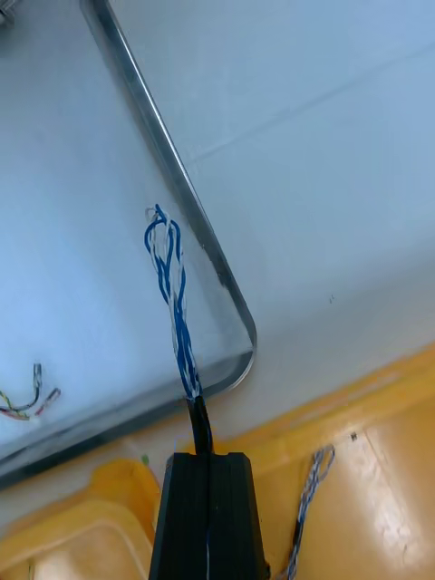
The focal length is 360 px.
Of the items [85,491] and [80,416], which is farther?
[80,416]

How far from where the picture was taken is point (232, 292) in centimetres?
27.1

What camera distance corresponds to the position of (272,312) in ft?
0.895

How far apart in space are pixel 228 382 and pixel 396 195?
0.187 m

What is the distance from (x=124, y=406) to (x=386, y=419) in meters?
0.200

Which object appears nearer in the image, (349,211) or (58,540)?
(58,540)

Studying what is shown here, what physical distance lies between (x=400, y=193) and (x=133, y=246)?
204 millimetres

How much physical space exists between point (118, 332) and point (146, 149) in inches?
5.39

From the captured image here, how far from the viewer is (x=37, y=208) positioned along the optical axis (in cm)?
26.4

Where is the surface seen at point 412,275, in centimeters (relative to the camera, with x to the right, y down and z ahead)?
(15.5, -1.1, 27.1)

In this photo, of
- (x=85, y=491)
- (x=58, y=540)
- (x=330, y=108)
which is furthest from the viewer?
(x=330, y=108)

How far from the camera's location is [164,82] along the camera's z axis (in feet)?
0.859

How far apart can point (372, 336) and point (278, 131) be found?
171 millimetres

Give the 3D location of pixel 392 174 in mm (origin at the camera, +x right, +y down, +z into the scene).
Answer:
(138, -87, 267)

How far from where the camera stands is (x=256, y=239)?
27.0 centimetres

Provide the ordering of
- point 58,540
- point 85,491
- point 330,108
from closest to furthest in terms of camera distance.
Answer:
point 58,540 < point 85,491 < point 330,108

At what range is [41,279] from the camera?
0.875ft

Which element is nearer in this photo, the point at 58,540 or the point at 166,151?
the point at 58,540

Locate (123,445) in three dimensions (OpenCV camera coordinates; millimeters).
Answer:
(-68, 122, 279)

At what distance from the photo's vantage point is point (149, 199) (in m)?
0.265

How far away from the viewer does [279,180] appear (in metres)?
0.267

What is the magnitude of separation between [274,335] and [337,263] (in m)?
0.073

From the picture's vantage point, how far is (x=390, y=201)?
0.268 meters
